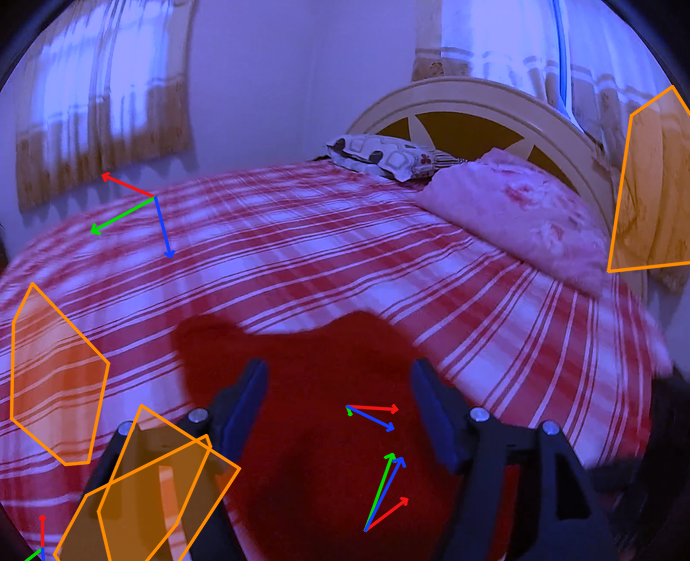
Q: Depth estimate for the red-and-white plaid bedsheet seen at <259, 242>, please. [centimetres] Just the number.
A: 45.6
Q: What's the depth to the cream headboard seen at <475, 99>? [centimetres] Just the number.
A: 75.7
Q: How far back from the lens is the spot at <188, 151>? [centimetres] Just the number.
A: 148.0
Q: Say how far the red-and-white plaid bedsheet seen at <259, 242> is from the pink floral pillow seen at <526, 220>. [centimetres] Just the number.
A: 58.8
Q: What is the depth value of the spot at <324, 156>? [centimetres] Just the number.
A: 166.7
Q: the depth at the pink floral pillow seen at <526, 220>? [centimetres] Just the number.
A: 47.7
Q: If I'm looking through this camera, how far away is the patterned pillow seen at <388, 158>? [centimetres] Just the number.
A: 89.1
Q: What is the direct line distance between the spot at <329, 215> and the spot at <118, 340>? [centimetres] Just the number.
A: 48.9
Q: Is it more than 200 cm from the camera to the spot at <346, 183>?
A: Nope.
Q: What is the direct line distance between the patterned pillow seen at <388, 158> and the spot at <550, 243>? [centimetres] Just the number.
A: 67.4
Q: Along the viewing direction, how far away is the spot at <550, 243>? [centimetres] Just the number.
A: 42.2
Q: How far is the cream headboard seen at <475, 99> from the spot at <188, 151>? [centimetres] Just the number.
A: 181.6
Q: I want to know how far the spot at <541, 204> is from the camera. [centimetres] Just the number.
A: 48.0
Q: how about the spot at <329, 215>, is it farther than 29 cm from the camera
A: Yep.
